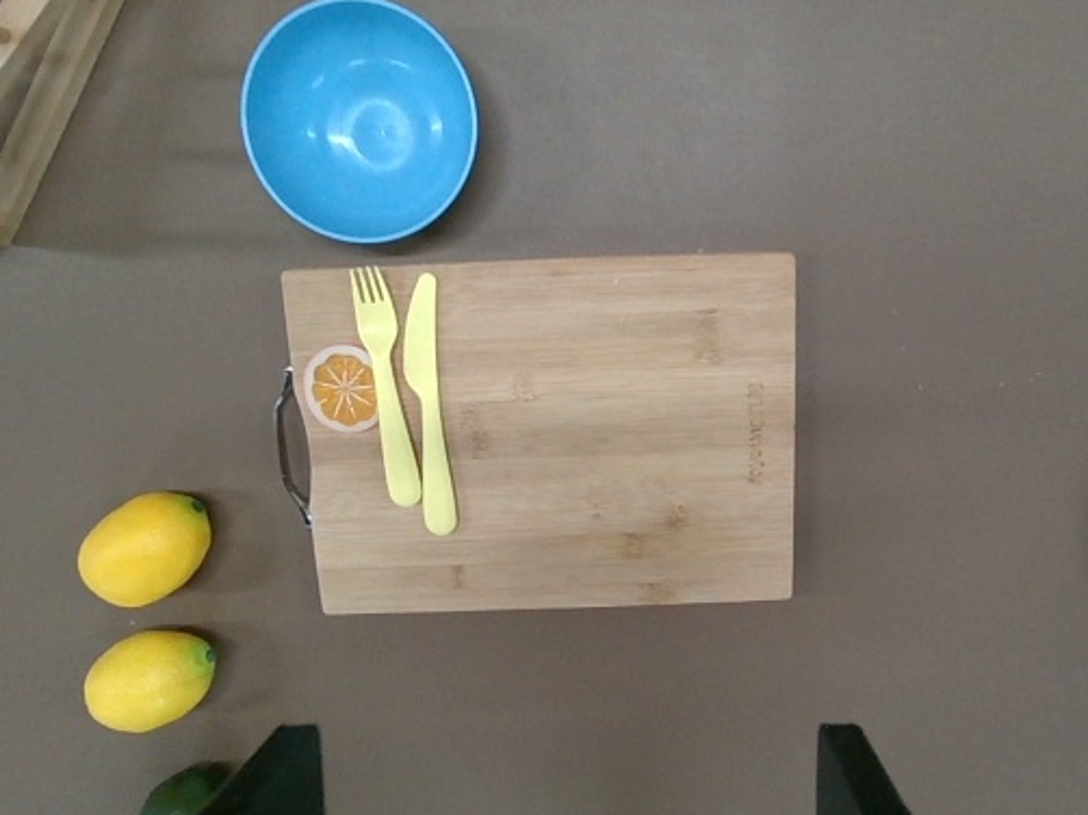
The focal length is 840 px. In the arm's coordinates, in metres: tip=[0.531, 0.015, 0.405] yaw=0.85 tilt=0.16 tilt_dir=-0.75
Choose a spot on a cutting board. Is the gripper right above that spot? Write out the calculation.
Cutting board: pixel (620, 389)
Going straight down, the gripper lands at: (610, 369)
Error right in the image ≈ 0.006 m
Error up in the image ≈ -0.012 m
Image right, in the arm's axes = (cos(yaw), sin(yaw)) = (cos(0.85), sin(0.85)) = (0.660, 0.751)
Image up, in the arm's axes = (-sin(yaw), cos(yaw)) = (-0.751, 0.660)
Move = error right × image right + error up × image up = 0.006 × (0.660, 0.751) + (-0.012) × (-0.751, 0.660) = (0.013, -0.003) m
Target = tip + move = (0.531, 0.015) + (0.013, -0.003) = (0.544, 0.012) m
Length of the move = √(0.013² + (-0.003)²) = 0.013 m
Lined up (within 0.02 m)? 0.013 < 0.02, so yes
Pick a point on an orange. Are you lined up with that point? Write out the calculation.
Orange: pixel (341, 389)
Going straight down, the gripper lands at: (610, 369)
Error right in the image ≈ -0.176 m
Error up in the image ≈ -0.008 m
Image right, in the arm's axes = (cos(yaw), sin(yaw)) = (cos(0.85), sin(0.85)) = (0.660, 0.751)
Image up, in the arm's axes = (-sin(yaw), cos(yaw)) = (-0.751, 0.660)
Move = error right × image right + error up × image up = -0.176 × (0.660, 0.751) + (-0.008) × (-0.751, 0.660) = (-0.110, -0.137) m
Target = tip + move = (0.531, 0.015) + (-0.110, -0.137) = (0.421, -0.122) m
Length of the move = √((-0.110)² + (-0.137)²) = 0.176 m
Lined up (within 0.02 m)? 0.176 ≥ 0.02, so no
